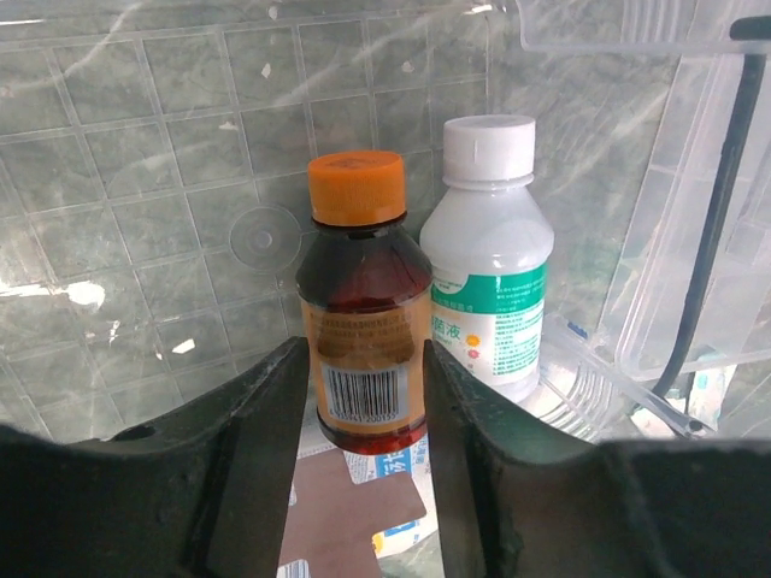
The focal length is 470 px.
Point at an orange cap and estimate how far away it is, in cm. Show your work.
Location: (357, 186)
Edges: (310, 190), (404, 186)
Apparent span = sqrt((404 - 310)**2 + (190 - 186)**2) = 94 px
Real span ~ 2.7 cm
Depth = focal length * real span / apparent span = 470 * 2.7 / 94 = 13.5 cm
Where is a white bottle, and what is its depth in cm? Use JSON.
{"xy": [486, 237], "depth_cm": 14.8}
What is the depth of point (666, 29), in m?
0.187
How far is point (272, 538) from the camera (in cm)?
10.7
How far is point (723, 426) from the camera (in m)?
0.346
